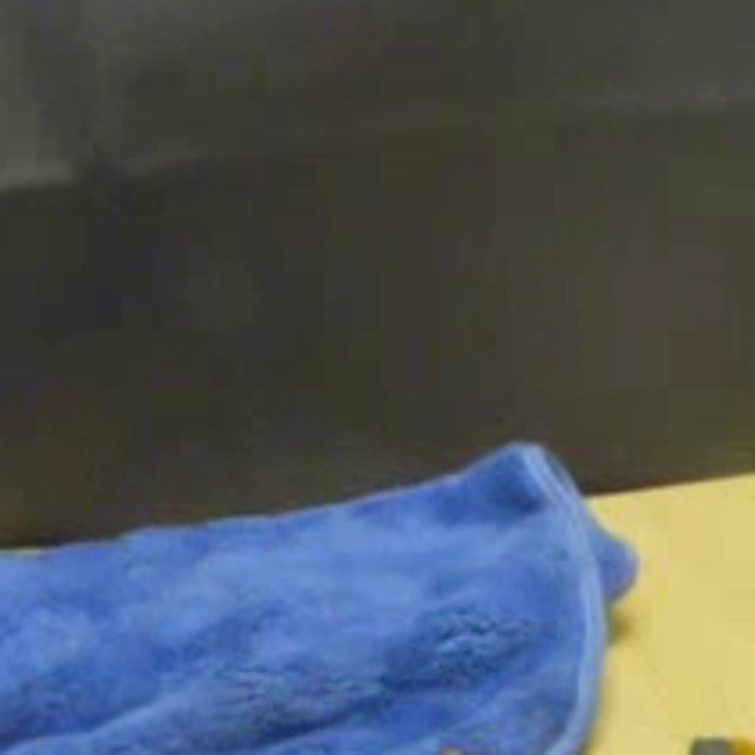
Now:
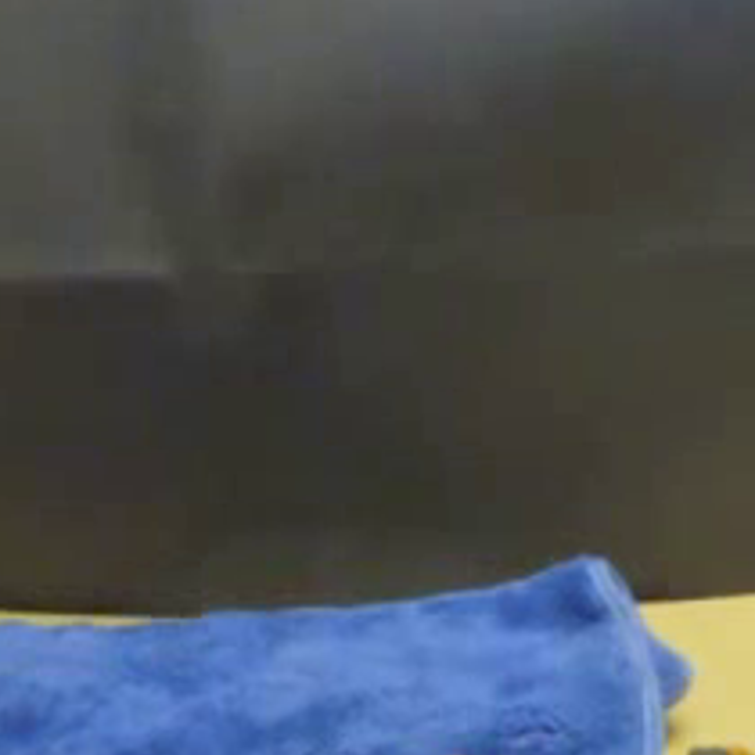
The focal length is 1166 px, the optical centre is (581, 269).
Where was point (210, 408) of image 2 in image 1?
[124, 320]
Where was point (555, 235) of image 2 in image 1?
[467, 112]
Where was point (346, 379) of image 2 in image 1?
[262, 278]
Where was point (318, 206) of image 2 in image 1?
[216, 99]
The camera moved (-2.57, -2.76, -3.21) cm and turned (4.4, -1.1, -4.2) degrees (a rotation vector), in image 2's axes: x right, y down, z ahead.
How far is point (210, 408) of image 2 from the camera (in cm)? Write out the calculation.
In image 1: (124, 320)
Lens distortion: too large to triangulate
Depth by eye ≈ 57.4 cm
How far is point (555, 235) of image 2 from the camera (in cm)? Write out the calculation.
In image 1: (467, 112)
Lens distortion: too large to triangulate
Depth by eye ≈ 60.1 cm
